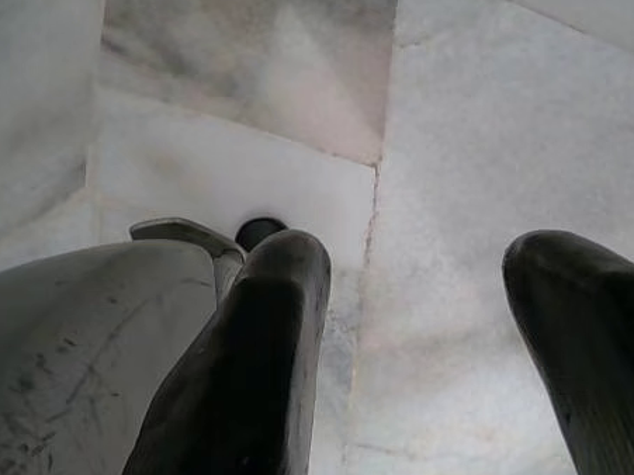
Along the camera's viewing axis, the marble floor at x=548, y=54 is 606 millimeters out.
The depth of pixel x=28, y=176 is 620 millimeters.
The marble floor at x=548, y=54 lies at a distance from pixel x=96, y=392 of about 611 millimeters.
Of pixel x=96, y=392 and pixel x=246, y=55, nearest the camera position is pixel x=96, y=392.
In camera coordinates, pixel x=73, y=248 has a depth of 623 millimeters.
Measured point to point, pixel x=350, y=118 and pixel x=564, y=2 are 269 millimeters apart.
